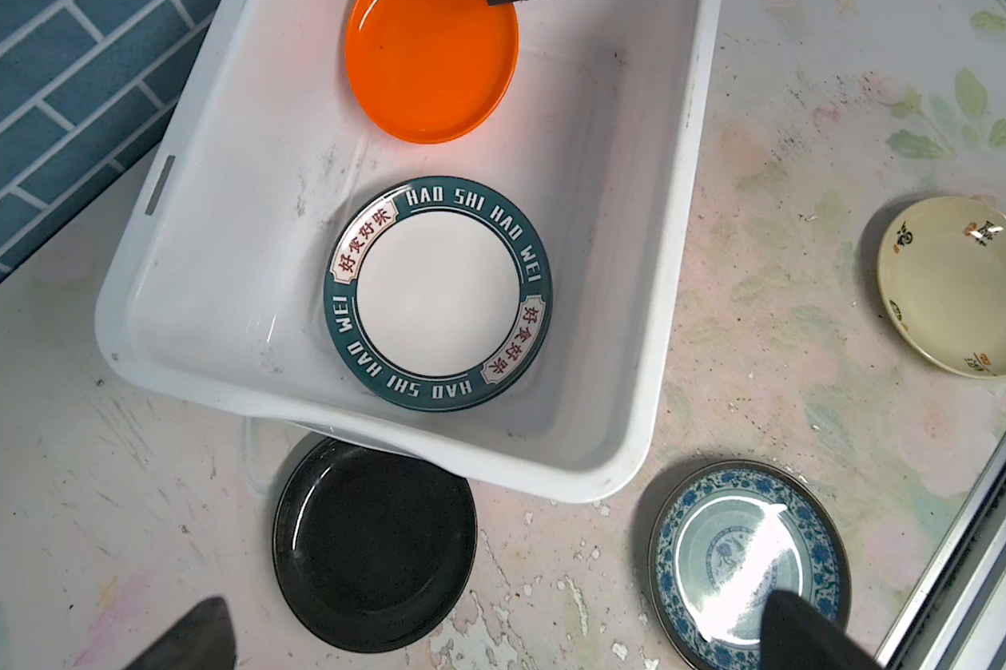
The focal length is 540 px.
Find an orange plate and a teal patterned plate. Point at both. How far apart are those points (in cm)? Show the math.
Orange plate: pixel (431, 48), depth ≈ 45.7 cm
Teal patterned plate: pixel (746, 537), depth ≈ 41.5 cm
Gap across the image ≈ 44.7 cm
Depth gap = 45.7 − 41.5 = 4.2 cm
Total distance = √(gap across the image² + depth gap²) = √(44.7² + 4.2²) = 44.9 cm
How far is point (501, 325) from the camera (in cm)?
42.8
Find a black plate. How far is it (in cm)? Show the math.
Pixel: (373, 513)
Edge pixels: (274, 529), (469, 575)
Apparent size = √((469 − 274)² + (575 − 529)²) = 200 px
Actual size ≈ 14.7 cm
Distance = focal length × actual size ÷ apparent size = 540 × 14.7 ÷ 200 = 39.7 cm
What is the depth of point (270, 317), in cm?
43.4
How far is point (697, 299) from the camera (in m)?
0.461
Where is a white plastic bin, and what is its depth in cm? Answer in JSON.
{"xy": [272, 160], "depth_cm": 40.6}
